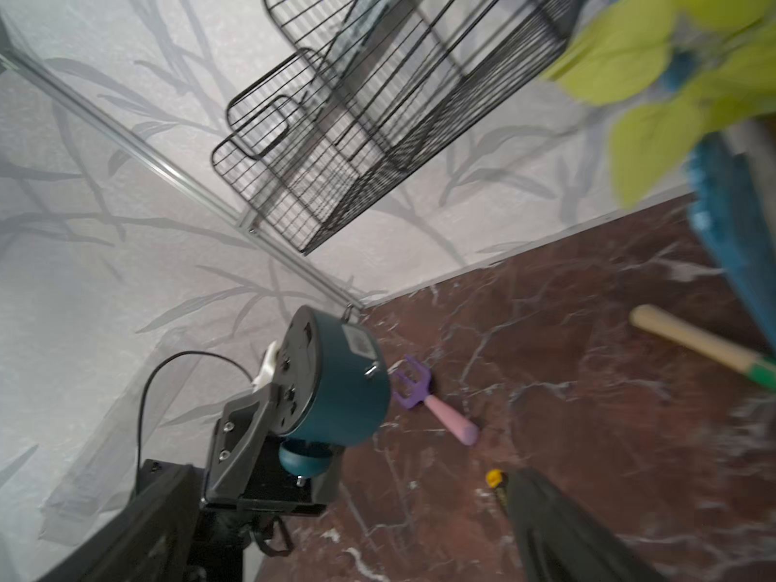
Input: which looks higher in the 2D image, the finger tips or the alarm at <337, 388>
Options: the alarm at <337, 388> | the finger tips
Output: the alarm at <337, 388>
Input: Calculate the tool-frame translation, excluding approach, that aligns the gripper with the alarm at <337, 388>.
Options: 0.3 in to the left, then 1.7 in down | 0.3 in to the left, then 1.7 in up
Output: 0.3 in to the left, then 1.7 in down
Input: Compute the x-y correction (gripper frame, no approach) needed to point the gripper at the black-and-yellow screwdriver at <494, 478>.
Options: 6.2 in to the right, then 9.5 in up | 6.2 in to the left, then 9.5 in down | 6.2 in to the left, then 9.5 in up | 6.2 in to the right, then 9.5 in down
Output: 6.2 in to the right, then 9.5 in down
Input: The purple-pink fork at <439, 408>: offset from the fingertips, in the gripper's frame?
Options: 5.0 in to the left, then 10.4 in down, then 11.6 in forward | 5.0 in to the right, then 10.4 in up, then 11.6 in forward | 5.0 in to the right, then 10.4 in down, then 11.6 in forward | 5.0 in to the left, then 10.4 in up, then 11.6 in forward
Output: 5.0 in to the right, then 10.4 in down, then 11.6 in forward
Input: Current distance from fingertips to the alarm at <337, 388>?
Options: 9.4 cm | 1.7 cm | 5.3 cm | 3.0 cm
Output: 9.4 cm
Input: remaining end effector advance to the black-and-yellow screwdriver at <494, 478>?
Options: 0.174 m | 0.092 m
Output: 0.174 m
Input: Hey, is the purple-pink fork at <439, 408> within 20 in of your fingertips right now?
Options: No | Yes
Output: Yes
